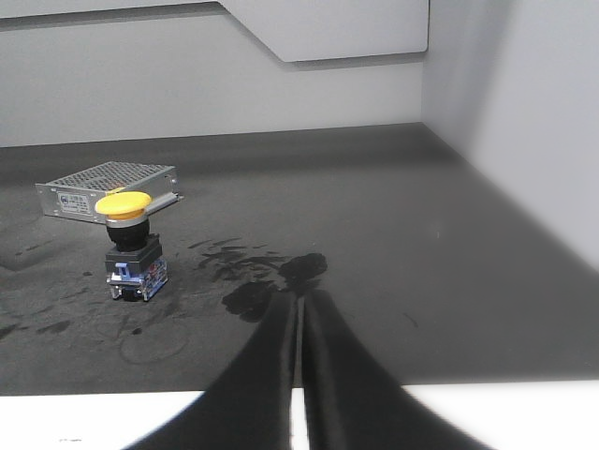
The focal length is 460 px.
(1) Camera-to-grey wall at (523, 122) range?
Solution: 45.9 centimetres.
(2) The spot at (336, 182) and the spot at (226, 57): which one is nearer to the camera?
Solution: The spot at (336, 182).
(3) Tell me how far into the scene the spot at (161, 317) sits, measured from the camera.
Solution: 33.1 centimetres.
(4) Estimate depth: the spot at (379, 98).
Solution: 89.9 centimetres.
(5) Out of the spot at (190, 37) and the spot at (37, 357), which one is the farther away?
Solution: The spot at (190, 37).
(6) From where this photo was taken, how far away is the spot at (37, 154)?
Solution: 86.9 centimetres.
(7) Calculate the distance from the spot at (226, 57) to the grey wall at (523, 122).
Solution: 58.3 centimetres.
